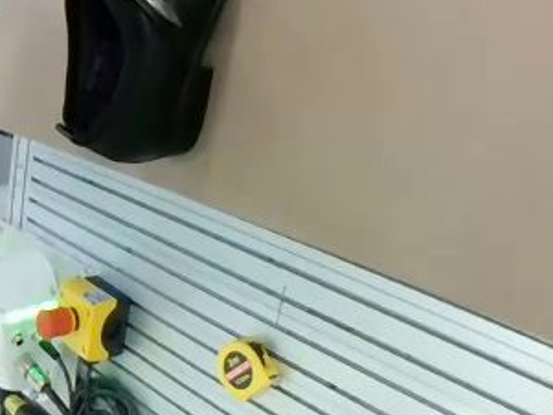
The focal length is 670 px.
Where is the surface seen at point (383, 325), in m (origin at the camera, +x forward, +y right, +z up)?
(0.567, 0.093, -0.101)

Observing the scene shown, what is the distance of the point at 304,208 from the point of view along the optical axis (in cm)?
44.3

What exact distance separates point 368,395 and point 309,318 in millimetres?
91

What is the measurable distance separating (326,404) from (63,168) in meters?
0.47

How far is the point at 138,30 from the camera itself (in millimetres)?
429

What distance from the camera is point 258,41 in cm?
45.8

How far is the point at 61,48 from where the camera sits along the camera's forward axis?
1.989 ft

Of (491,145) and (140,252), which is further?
(140,252)

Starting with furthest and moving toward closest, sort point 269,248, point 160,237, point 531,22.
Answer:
point 160,237 → point 269,248 → point 531,22

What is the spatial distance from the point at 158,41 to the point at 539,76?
24.3 cm

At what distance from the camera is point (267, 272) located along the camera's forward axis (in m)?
0.65

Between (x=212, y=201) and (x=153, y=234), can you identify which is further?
(x=153, y=234)

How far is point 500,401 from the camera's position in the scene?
0.50 meters

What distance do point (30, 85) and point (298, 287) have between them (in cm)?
33.8

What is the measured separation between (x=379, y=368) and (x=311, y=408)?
0.09m

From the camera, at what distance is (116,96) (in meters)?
0.45

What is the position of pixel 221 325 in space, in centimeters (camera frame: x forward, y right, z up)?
(68.8, -5.7, -12.3)

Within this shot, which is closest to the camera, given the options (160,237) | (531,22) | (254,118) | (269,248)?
(531,22)

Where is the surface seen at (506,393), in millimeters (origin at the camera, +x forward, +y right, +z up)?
(496, 185, -144)

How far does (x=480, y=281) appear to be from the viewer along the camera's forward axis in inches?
14.46

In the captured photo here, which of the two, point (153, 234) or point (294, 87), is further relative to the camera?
point (153, 234)

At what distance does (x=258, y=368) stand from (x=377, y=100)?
32.6 centimetres

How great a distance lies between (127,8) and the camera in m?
0.42
